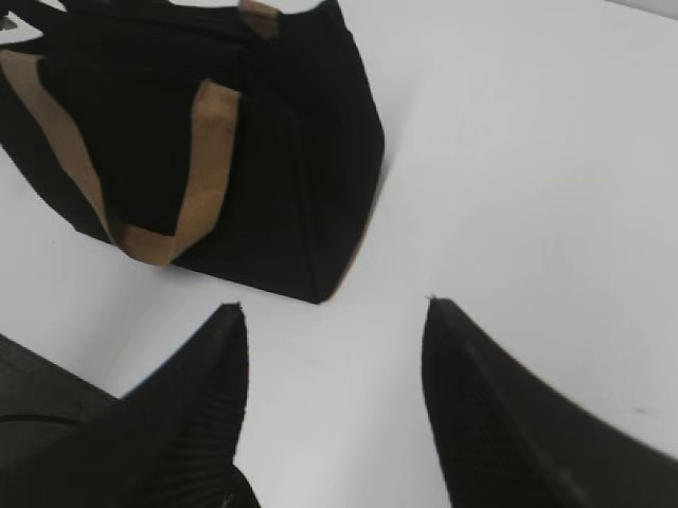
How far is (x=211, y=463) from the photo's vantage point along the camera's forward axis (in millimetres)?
92

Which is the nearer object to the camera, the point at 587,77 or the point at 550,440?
the point at 550,440

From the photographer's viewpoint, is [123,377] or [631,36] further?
[631,36]

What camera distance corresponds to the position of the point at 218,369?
0.09 meters

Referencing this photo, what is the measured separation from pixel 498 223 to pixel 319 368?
19.2 centimetres

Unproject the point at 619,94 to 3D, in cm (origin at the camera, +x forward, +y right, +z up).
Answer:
(48.7, 25.8, 13.0)

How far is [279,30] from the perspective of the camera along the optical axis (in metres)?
0.30

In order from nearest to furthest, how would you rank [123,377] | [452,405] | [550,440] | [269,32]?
1. [550,440]
2. [452,405]
3. [269,32]
4. [123,377]

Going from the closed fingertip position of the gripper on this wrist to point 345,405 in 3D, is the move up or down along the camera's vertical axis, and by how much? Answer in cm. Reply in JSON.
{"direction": "down", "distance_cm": 10.2}

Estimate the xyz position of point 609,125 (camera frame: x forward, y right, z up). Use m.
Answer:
(0.474, 0.242, 0.099)

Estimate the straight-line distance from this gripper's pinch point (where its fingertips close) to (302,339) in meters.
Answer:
0.30

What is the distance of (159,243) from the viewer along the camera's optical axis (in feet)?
1.31

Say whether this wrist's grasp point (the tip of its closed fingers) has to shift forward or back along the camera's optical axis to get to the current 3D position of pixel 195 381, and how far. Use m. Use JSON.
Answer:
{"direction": "back", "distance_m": 0.037}

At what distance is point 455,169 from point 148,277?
284 mm

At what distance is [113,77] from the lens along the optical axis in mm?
299

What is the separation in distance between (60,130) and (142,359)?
0.610ft

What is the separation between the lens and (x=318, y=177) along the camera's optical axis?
34.5 centimetres

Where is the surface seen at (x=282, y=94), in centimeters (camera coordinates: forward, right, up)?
(31.4, -3.6, 8.5)

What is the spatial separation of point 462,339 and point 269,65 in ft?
0.81

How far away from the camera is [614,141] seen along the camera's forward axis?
0.47 meters

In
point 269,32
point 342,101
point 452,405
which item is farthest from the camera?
point 342,101

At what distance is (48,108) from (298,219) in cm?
16.8

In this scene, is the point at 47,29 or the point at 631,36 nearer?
the point at 47,29

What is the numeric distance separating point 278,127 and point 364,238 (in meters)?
0.16

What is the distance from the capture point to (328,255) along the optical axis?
386 millimetres

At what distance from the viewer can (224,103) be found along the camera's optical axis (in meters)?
0.30

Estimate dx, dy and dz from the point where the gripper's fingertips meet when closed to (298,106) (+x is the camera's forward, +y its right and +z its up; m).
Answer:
(0.201, -0.026, 0.105)
